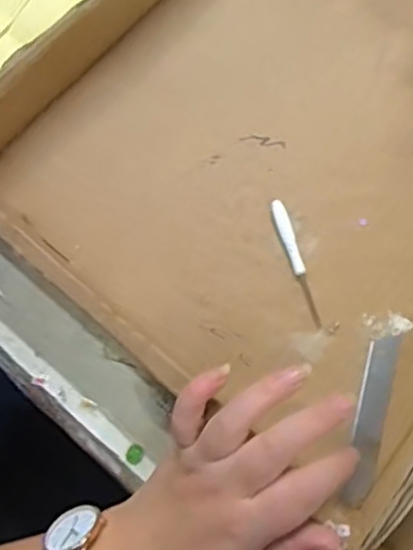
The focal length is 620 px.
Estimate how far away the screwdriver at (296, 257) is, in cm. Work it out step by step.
Edges: (274, 199), (317, 330)
Actual size across the line of sight ~ 9.0 cm
Size in the image = sqrt((317 - 274)**2 + (330 - 199)**2) = 138 px
Distance = focal length * actual size / size in the image = 620 * 9.0 / 138 = 40.4 cm
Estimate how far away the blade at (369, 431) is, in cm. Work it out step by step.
Edges: (387, 333), (352, 508)
Actual size across the line of sight ~ 10.8 cm
Size in the image = sqrt((387 - 352)**2 + (508 - 333)**2) = 178 px
Distance = focal length * actual size / size in the image = 620 * 10.8 / 178 = 37.6 cm
